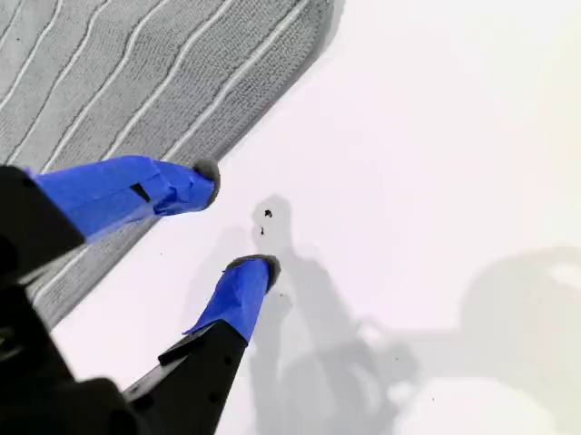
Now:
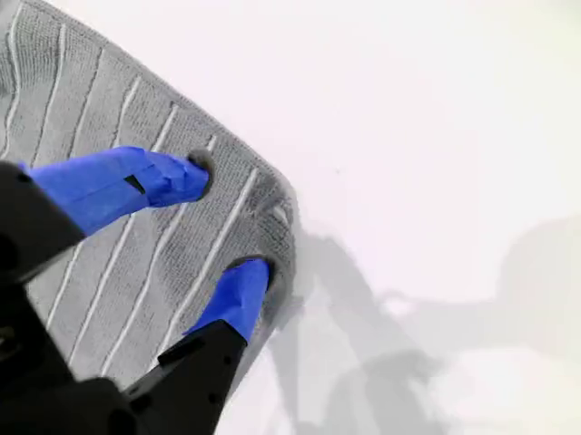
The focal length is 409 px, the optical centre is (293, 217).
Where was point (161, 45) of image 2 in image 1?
out of view
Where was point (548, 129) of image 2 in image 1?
out of view
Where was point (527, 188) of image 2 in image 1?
out of view
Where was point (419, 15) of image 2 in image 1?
out of view
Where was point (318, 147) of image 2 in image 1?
out of view
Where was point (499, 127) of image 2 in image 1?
out of view
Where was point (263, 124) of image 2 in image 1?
out of view
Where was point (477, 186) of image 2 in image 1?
out of view
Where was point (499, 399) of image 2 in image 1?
[537, 142]
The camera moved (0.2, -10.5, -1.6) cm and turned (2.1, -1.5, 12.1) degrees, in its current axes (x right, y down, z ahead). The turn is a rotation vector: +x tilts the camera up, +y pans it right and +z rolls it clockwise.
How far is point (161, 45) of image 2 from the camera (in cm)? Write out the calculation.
Match in image 1: out of view, so can't triangulate
Estimated depth ~ 21.0 cm
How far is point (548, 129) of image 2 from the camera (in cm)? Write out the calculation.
Match in image 1: out of view, so can't triangulate
Estimated depth ~ 14.2 cm
